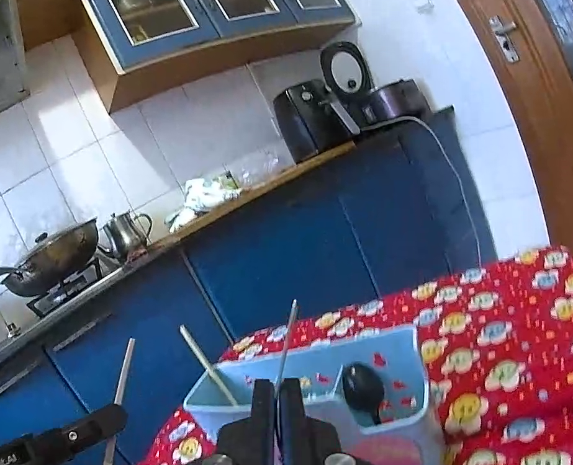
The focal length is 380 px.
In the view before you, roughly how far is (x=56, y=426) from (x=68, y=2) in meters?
1.30

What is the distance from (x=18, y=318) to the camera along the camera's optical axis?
3.293ft

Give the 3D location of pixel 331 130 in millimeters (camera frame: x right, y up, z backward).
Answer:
(161, 368, -1326)

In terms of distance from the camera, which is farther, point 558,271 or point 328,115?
point 328,115

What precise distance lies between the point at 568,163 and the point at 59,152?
1813 millimetres

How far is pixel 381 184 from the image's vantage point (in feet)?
3.90

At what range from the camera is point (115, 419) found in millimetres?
196

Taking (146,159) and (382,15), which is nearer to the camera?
(146,159)

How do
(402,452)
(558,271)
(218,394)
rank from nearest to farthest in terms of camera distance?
(402,452) → (218,394) → (558,271)

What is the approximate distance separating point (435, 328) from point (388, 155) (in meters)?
0.91

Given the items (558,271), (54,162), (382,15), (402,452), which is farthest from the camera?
(382,15)

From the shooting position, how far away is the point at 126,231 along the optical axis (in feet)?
3.77

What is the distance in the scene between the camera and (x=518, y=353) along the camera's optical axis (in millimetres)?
298

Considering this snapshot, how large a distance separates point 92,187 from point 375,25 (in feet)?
4.40

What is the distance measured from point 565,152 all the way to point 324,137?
905 millimetres

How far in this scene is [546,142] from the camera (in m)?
1.15

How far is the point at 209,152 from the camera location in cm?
143.3

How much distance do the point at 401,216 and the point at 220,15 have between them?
93.8cm

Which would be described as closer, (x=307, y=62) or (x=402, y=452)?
(x=402, y=452)

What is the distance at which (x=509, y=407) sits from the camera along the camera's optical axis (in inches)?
9.70

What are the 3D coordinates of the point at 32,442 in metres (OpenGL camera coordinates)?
(-0.130, -0.101, -0.140)

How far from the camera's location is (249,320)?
0.90 metres

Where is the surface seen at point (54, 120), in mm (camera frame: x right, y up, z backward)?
(-814, 435, -1143)
